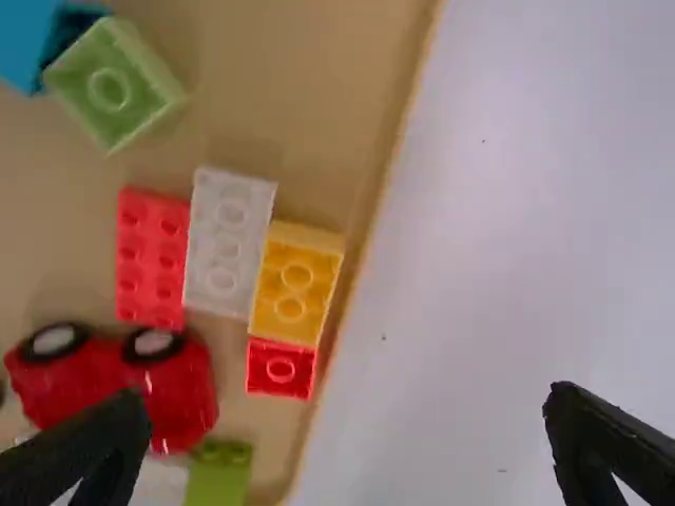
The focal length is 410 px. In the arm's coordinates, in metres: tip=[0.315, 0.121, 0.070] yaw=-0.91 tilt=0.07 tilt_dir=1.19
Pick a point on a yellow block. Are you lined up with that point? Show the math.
Yellow block: at (291, 279)
Spot straight below the gripper: (354, 253)
Offset right in the image ≈ -0.025 m
Offset up in the image ≈ -0.002 m
Image right, in the arm's axes = (cos(yaw), sin(yaw)) = (cos(-0.91), sin(-0.91)) = (0.614, -0.790)
Image up, in the arm's axes = (-sin(yaw), cos(yaw)) = (0.790, 0.614)
Move = offset right * image right + offset up * image up = -0.025 * (0.614, -0.790) + (-0.002) * (0.790, 0.614) = (-0.017, 0.019) m
Goal = tip + move = (0.315, 0.121) + (-0.017, 0.019) = (0.298, 0.140) m
Distance to move = sqrt((-0.017)^2 + 0.019^2) = 0.025 m
Lined up (within 0.02 m)? 0.025 >= 0.02, so no
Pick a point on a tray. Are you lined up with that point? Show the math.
Tray: at (317, 158)
Spot straight below the gripper: (354, 253)
Offset right in the image ≈ -0.015 m
Offset up in the image ≈ 0.041 m
Image right, in the arm's axes = (cos(yaw), sin(yaw)) = (cos(-0.91), sin(-0.91)) = (0.614, -0.790)
Image up, in the arm's axes = (-sin(yaw), cos(yaw)) = (0.790, 0.614)
Move = offset right * image right + offset up * image up = -0.015 * (0.614, -0.790) + 0.041 * (0.790, 0.614) = (0.023, 0.037) m
Goal = tip + move = (0.315, 0.121) + (0.023, 0.037) = (0.338, 0.158) m
Distance to move = sqrt(0.023^2 + 0.037^2) = 0.044 m
Lined up (within 0.02 m)? 0.044 >= 0.02, so no
